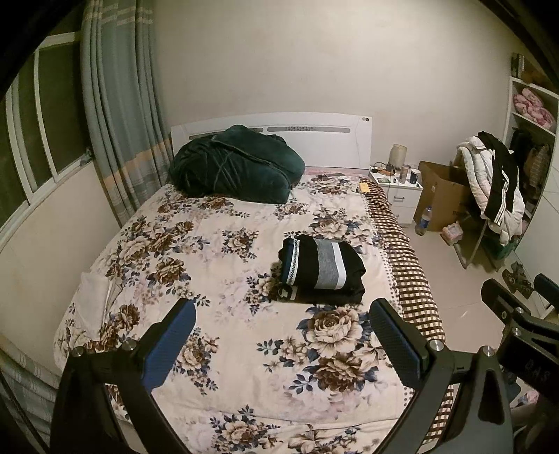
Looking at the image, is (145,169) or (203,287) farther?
(145,169)

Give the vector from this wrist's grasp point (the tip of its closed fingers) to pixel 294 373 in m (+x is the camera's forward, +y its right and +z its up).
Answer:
(0.397, 0.041, -0.359)

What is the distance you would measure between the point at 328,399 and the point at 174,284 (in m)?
0.71

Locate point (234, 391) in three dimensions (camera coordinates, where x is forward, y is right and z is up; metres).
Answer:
(0.486, -0.130, -0.442)

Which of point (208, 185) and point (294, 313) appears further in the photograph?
point (208, 185)

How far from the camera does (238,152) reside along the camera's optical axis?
126.9 cm

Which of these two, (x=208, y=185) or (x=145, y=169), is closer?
(x=208, y=185)

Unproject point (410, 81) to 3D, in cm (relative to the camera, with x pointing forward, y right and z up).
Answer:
(115.4, 107.2, 127.8)

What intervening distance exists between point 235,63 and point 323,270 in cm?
167.4

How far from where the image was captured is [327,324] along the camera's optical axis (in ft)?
2.10

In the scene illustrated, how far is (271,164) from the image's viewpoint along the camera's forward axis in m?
1.28

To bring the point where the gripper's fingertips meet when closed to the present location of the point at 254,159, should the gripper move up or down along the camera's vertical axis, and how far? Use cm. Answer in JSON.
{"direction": "up", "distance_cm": 52.5}

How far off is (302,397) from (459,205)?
75.62 inches

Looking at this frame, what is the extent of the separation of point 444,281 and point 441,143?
4.142ft

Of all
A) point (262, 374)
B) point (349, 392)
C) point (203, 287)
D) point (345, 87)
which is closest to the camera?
point (349, 392)

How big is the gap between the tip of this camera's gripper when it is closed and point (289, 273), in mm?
529

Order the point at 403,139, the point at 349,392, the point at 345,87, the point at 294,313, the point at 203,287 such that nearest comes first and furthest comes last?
the point at 349,392, the point at 294,313, the point at 203,287, the point at 345,87, the point at 403,139

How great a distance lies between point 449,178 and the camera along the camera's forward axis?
159.8cm

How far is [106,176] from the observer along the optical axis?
3.583 ft

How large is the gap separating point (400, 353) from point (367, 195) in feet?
4.35

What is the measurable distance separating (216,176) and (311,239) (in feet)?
2.56

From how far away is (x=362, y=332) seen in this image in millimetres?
602

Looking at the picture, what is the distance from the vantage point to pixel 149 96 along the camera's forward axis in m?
1.28

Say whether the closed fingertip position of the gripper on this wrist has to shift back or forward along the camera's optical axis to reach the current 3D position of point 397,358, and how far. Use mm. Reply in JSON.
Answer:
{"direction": "back", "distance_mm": 46}

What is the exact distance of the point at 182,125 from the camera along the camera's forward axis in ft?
5.29

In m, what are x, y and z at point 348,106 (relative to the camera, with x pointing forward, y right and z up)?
(1.406, 0.540, 1.039)

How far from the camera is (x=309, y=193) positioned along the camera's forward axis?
4.309ft
